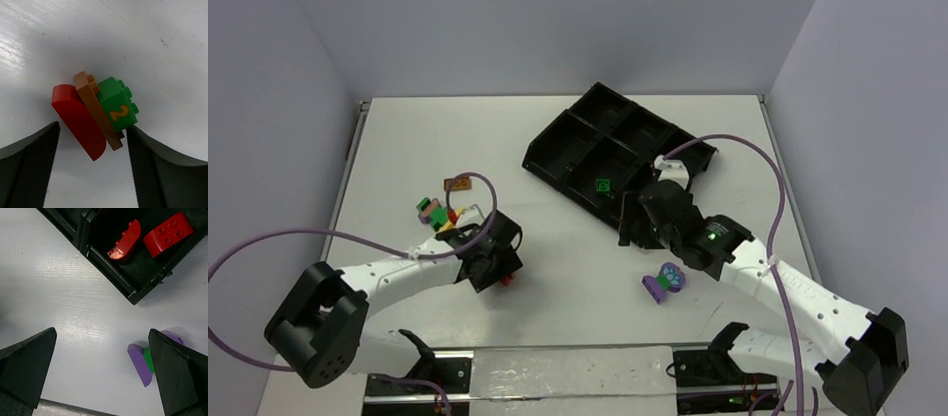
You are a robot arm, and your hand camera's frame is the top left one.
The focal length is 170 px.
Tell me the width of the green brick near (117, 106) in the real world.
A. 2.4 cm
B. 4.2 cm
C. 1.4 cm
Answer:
A
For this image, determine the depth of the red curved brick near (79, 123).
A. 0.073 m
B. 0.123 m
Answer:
B
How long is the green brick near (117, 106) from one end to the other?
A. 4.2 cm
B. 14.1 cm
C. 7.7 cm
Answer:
A
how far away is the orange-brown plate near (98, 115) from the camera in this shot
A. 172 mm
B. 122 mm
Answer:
B
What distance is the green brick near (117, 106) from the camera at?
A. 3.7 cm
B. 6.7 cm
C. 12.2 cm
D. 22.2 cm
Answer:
C
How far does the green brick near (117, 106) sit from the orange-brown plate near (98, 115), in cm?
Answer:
1.5 cm
